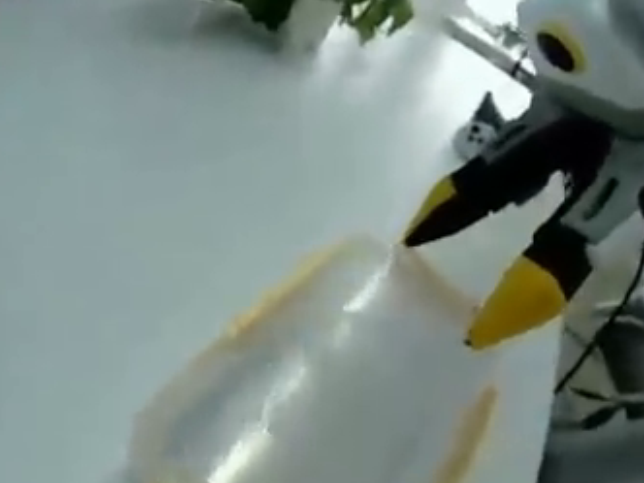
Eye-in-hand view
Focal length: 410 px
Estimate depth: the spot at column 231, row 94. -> ~17.8 inches
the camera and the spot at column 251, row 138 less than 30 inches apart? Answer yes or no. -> yes
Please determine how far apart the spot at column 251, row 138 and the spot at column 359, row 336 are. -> ~8.9 inches
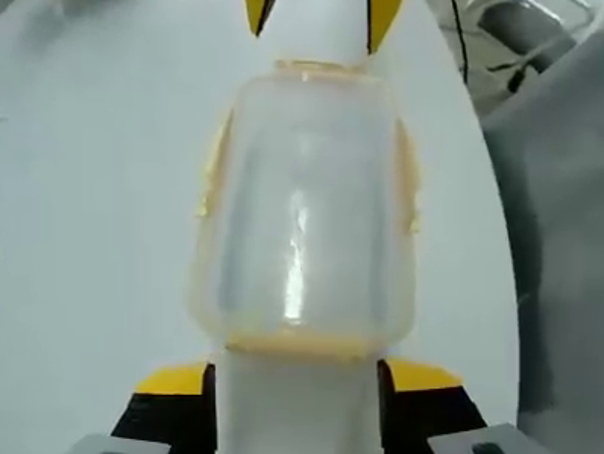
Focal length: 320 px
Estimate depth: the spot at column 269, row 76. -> ~11.7 inches
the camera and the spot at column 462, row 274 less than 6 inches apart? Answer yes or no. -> no
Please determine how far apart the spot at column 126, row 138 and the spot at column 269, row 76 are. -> ~6.1 inches
